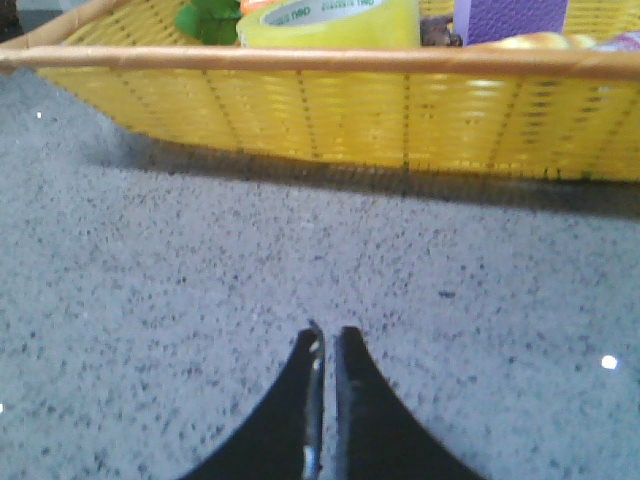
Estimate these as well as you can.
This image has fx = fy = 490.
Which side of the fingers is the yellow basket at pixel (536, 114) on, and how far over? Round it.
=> Probably 3 in right.
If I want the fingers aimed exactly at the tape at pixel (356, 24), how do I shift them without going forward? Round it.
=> Move 1 in right and 3 in up.
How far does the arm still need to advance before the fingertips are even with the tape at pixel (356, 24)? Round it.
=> Close to 8 in.
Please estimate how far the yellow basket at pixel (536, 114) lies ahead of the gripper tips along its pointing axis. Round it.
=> Around 4 in to go.
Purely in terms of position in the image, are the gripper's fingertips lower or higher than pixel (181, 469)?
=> The gripper's fingertips are higher in the image.
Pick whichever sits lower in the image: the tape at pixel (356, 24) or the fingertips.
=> The fingertips are lower in the image.
